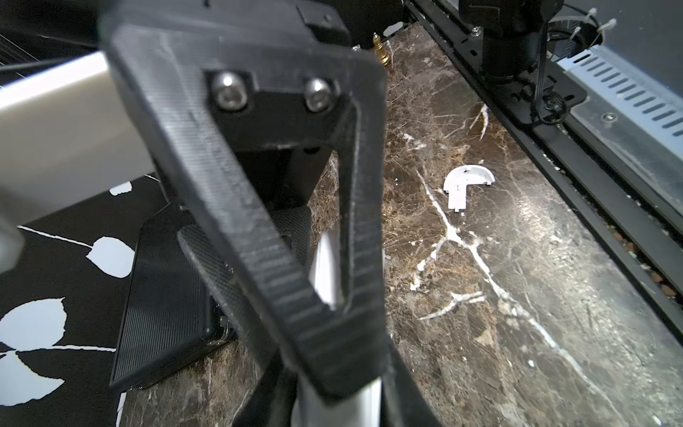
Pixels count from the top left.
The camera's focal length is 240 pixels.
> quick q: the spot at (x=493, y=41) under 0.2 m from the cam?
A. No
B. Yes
A
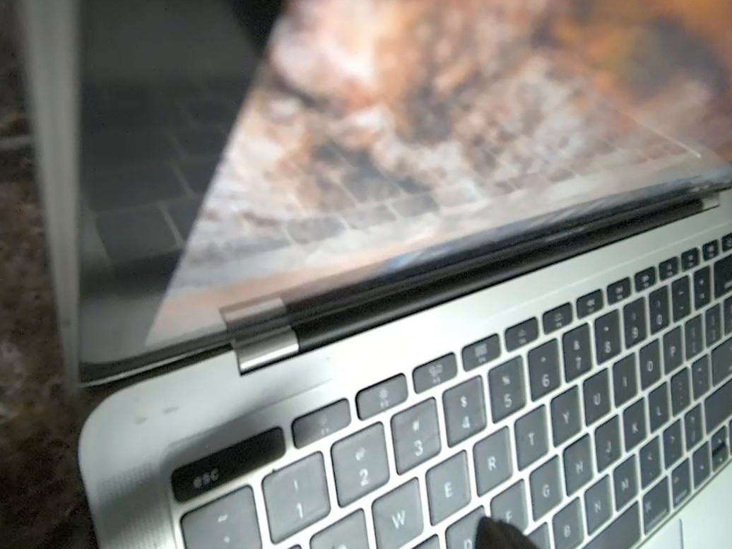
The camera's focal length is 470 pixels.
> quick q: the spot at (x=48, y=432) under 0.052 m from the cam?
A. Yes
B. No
B
